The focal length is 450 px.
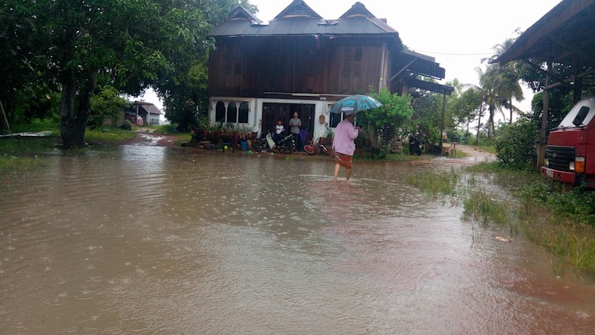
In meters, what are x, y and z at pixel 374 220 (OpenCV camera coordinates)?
(1.12, 0.77, 6.51)

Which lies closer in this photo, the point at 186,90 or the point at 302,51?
the point at 302,51

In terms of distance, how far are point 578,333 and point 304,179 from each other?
26.8 ft

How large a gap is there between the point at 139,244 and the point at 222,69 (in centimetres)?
1920

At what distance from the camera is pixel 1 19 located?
13.6 m

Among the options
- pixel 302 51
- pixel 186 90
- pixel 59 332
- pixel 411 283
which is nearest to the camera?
pixel 59 332

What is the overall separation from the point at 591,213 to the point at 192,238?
235 inches

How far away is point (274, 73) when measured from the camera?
72.6 feet

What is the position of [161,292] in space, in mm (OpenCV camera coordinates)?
(-1083, 995, 3575)

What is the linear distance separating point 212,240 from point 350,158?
617 cm

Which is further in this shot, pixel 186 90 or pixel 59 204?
pixel 186 90

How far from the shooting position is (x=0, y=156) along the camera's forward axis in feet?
40.7

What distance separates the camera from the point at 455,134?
45040mm

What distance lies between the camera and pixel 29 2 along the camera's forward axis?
42.6 feet

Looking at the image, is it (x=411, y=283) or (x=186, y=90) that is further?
(x=186, y=90)

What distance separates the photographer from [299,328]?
10.0 feet

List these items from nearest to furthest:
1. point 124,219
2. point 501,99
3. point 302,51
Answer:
point 124,219, point 302,51, point 501,99

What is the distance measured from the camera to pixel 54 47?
14636mm

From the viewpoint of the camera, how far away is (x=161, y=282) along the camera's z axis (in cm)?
377

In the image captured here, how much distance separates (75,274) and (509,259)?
4.27 m

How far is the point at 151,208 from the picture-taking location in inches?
263

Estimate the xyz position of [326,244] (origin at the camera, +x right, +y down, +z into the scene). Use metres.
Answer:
(0.33, 0.88, 5.15)

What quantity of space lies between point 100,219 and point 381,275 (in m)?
3.77
